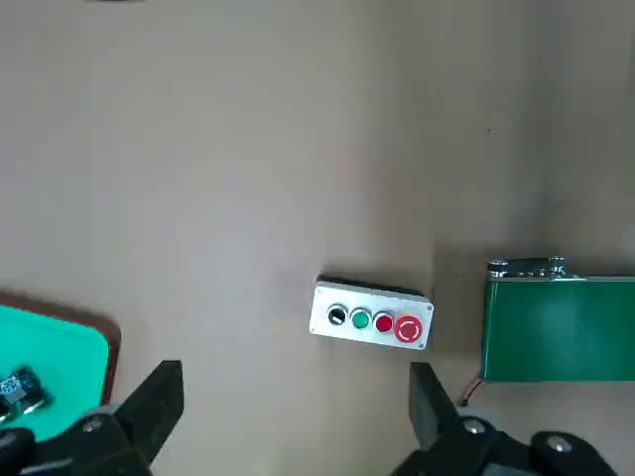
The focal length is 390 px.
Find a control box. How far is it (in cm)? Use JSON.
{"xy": [353, 311], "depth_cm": 54.0}
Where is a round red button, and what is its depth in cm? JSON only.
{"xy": [409, 329], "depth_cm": 52.7}
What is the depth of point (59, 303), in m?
0.620
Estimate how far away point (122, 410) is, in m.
0.108
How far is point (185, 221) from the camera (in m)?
0.596
